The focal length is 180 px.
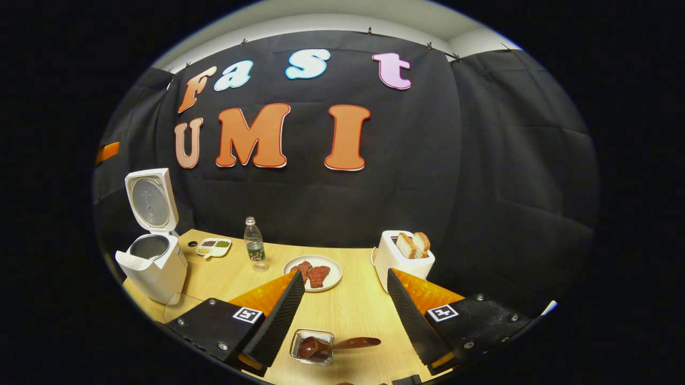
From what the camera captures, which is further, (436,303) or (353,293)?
(353,293)

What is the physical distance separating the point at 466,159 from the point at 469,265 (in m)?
0.572

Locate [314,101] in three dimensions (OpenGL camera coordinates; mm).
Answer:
(-122, 438, -597)

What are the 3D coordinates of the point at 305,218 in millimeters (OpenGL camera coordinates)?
(-171, -112, -734)

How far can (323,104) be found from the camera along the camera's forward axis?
0.602 meters

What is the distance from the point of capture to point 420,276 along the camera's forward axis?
39.4cm

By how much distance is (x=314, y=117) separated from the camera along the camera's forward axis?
0.618 meters

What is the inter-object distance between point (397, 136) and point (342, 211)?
434mm

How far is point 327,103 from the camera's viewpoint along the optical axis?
603 mm

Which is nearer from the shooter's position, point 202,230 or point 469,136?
point 469,136

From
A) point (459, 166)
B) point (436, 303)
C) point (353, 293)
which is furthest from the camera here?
point (459, 166)

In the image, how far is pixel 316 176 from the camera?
2.253ft

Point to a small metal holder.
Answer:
(297, 346)

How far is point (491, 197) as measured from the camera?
1.723 feet

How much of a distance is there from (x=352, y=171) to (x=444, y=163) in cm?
44.2

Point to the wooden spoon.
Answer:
(335, 345)

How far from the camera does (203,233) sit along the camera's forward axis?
27.18 inches

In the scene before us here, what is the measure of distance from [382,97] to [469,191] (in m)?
0.615

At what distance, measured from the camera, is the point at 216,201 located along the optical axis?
0.679m
